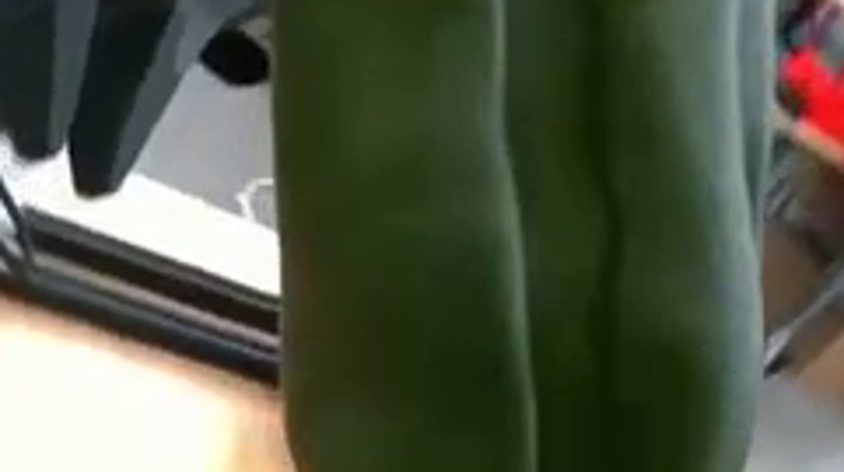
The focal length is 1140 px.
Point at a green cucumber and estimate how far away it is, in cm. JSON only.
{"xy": [530, 256], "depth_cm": 8.2}
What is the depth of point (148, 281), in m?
0.733
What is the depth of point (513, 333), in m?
0.081
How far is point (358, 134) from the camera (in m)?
0.078
